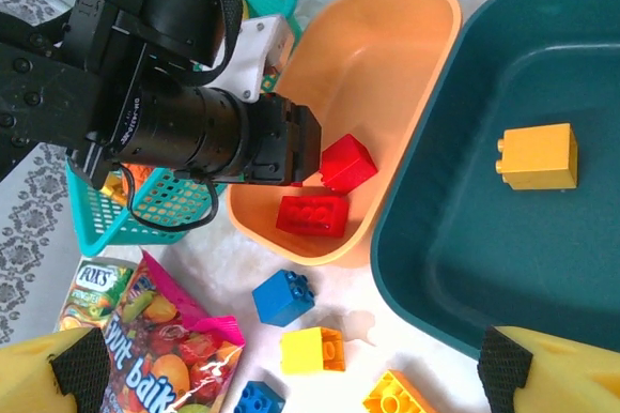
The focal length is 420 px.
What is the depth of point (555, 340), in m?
0.08
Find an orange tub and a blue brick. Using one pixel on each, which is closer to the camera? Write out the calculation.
Orange tub: at (368, 61), depth ≈ 43.1 cm
Blue brick: at (284, 296), depth ≈ 35.2 cm
Compare the depths: 35.2 < 43.1
Answer: blue brick
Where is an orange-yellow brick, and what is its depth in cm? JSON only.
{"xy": [396, 404], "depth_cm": 28.2}
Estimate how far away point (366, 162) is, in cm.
35.6
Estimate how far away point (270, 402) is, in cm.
33.9
